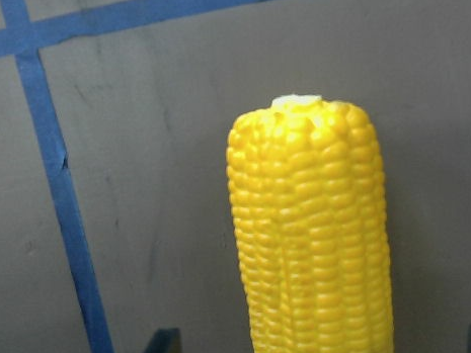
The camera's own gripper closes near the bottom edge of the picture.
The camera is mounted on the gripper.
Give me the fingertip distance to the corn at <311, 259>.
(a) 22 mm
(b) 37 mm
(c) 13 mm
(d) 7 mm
(b)

